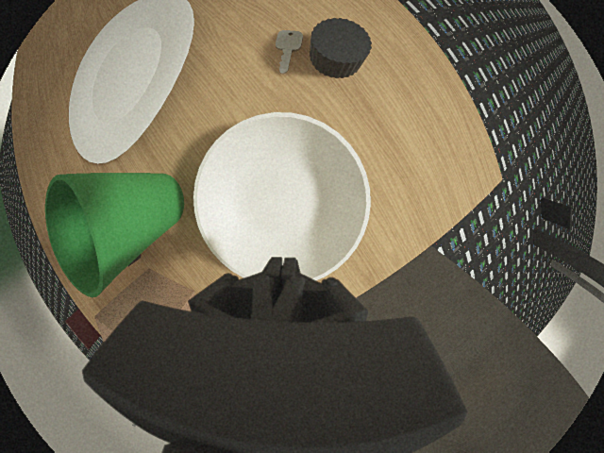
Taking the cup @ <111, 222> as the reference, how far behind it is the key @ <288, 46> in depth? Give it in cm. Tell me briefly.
Around 5.0 cm, I think.
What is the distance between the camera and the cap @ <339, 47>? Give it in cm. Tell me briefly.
Approximately 10.6 cm.
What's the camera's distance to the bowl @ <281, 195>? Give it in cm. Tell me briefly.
16.4 cm.
